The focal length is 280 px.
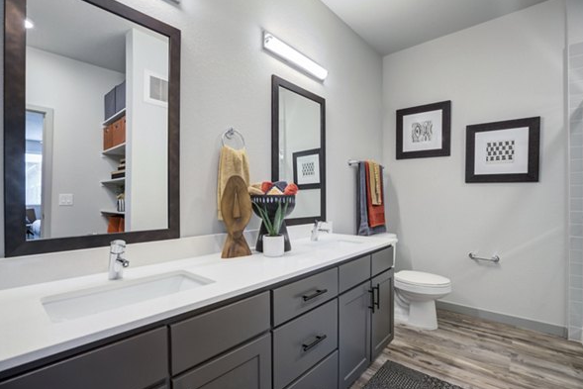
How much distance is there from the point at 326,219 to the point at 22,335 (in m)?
1.87

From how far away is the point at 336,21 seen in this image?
2367 mm

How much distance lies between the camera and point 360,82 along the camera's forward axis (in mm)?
2727

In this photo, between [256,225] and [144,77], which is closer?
[144,77]

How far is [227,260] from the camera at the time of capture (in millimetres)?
1282

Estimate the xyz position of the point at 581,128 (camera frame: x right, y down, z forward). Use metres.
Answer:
(2.11, -0.48, 2.04)

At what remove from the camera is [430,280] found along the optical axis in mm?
2236

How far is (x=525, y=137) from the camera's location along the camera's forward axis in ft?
7.57

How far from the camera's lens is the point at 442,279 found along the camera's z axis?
89.4 inches

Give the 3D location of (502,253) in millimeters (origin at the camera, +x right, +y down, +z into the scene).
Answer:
(1810, 511, 2406)

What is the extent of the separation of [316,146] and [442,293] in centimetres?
149

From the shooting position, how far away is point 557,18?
218cm

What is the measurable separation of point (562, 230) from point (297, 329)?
232 centimetres

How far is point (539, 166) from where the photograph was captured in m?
2.25

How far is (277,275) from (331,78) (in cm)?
182

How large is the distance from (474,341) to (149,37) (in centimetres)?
279

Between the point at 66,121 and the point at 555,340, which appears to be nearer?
the point at 66,121

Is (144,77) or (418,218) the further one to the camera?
(418,218)

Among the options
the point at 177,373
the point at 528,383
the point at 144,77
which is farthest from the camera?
the point at 528,383

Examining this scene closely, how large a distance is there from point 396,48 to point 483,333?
2.76m

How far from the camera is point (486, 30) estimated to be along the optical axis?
98.2 inches

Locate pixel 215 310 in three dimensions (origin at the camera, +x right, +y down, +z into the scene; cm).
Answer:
(-23, 34, 83)

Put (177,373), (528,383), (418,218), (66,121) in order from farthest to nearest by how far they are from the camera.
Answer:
(418,218) → (528,383) → (66,121) → (177,373)
